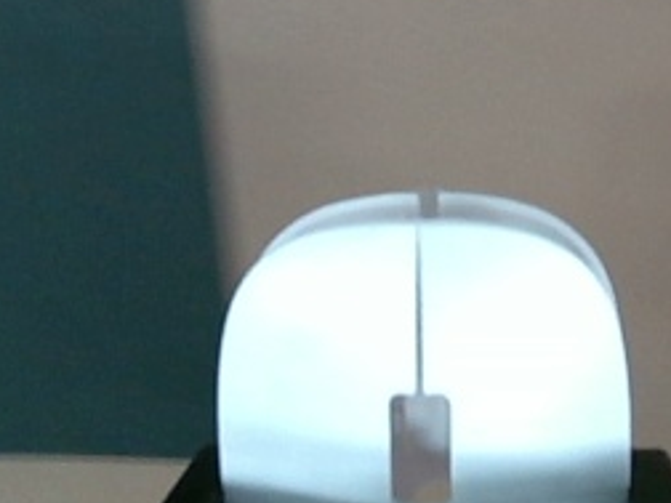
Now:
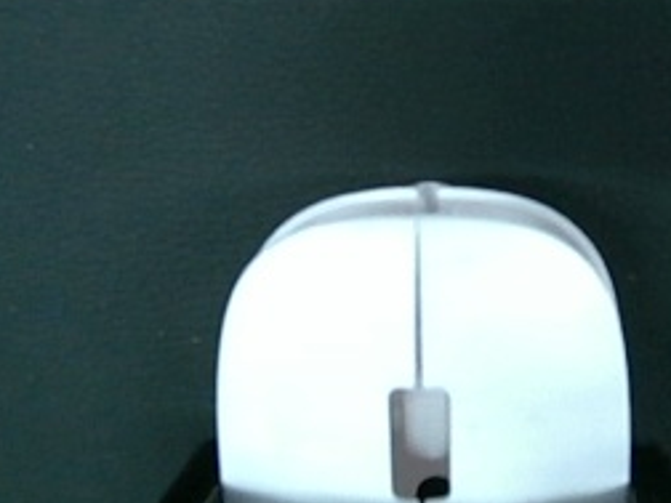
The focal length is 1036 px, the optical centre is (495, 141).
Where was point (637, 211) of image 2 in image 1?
[41, 48]
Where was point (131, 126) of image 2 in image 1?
out of view
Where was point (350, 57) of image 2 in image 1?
out of view
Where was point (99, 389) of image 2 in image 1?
out of view
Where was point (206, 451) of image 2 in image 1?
on the gripper
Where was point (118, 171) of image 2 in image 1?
out of view
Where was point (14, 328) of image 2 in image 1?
out of view
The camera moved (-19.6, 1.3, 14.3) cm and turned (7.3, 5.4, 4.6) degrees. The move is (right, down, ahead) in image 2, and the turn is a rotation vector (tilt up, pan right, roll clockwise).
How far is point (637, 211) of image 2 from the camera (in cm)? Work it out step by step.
In image 1: (41, 48)
Lens distortion: small
With the camera's turn undone = (41, 48) rotated by (-7.3, -5.4, -4.6) degrees = (-81, 221)
Shift in x = -81 - 637 = -718 px
Pixels from centre = -81 - 495 = -576 px
Depth = (focal length * move right - pixels from centre * move ahead) / shift = (1036 * (-19.6) - (-576) * 14.3) / (-718) = (-20305.6 - (-8236.8)) / (-718) = -12068.8 / (-718) = 16.8 cm
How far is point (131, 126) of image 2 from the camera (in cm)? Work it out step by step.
In image 1: out of view, so can't triangulate
Depth ~ 16.5 cm
